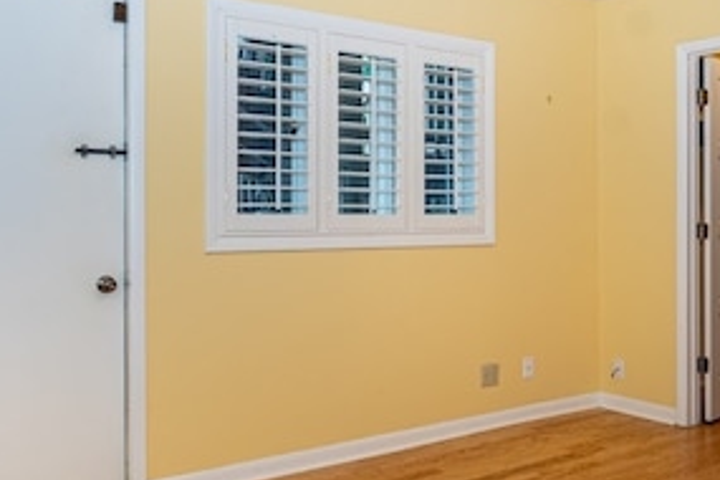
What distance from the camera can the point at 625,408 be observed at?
4893mm

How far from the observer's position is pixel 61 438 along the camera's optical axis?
11.4 feet

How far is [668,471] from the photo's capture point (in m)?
3.81

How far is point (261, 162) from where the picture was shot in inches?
151

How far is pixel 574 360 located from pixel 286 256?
2048 millimetres

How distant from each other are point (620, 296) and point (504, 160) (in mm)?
1142

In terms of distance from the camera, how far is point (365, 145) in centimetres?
412

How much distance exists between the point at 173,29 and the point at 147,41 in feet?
0.41

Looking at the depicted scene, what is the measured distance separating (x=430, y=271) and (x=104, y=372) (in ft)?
5.44

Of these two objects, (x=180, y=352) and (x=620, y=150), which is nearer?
(x=180, y=352)

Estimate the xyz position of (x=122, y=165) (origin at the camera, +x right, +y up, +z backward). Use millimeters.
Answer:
(-952, 313, -3535)

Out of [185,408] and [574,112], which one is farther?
[574,112]

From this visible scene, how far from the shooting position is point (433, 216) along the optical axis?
4.39 meters

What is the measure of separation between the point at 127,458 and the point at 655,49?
3463mm

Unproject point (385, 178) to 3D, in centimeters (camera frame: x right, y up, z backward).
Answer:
(14, 32, -421)

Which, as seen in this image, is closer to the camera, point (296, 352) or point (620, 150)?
point (296, 352)

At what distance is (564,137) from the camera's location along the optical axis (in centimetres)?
486

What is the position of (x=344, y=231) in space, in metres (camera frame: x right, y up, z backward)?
(-0.06, 0.05, -4.08)

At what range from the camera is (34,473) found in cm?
344

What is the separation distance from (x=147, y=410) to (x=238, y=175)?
1.05 m

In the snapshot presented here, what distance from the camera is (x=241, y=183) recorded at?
3.79 m
